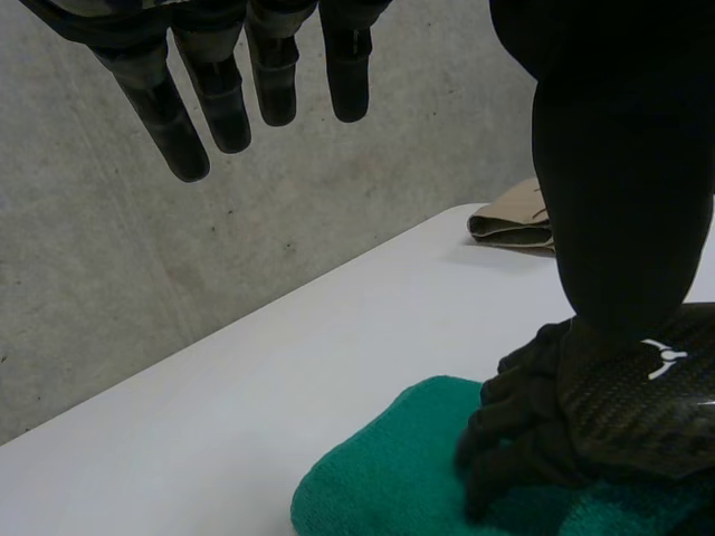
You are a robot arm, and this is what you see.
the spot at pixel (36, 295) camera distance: 0.558 m.
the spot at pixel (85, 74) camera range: 0.565 m.
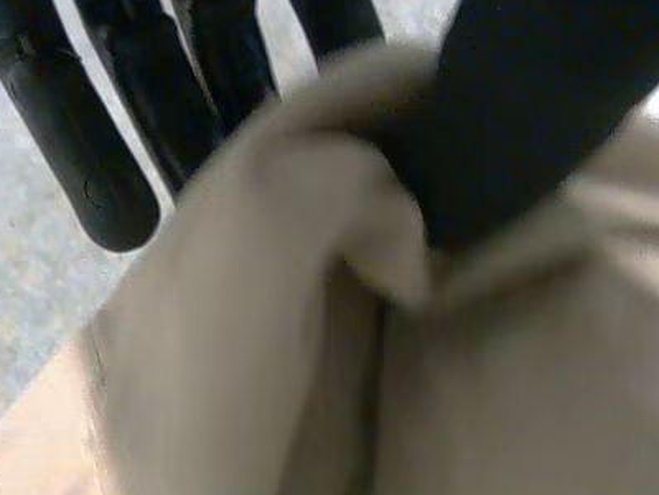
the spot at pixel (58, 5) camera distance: 0.546 m.
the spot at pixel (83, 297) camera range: 0.566 m.
